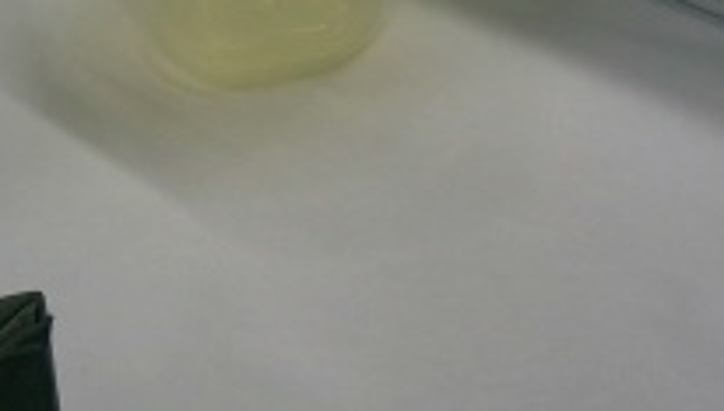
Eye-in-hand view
Question: How much larger is the depth of the surface at <384, 170> than that of the surface at <377, 353>?
Options: 6.3 centimeters | 1.6 centimeters | 12.2 centimeters | 3.2 centimeters
Answer: 3.2 centimeters

Question: From the camera's point of view, which is nearer: the surface at <124, 114> or the surface at <142, 244>?
Options: the surface at <124, 114> | the surface at <142, 244>
Answer: the surface at <142, 244>

Question: how far away is the surface at <377, 353> from the surface at <124, 114>
Options: 15.4 centimeters | 10.1 centimeters
Answer: 10.1 centimeters

Question: How much is the distance from the surface at <142, 244> to the surface at <219, 398>?
Options: 3.1 centimeters | 4.6 centimeters
Answer: 4.6 centimeters

Question: Of the two, the surface at <384, 173> and the surface at <370, 12>, which one is farther back?
Options: the surface at <384, 173> | the surface at <370, 12>
Answer: the surface at <370, 12>

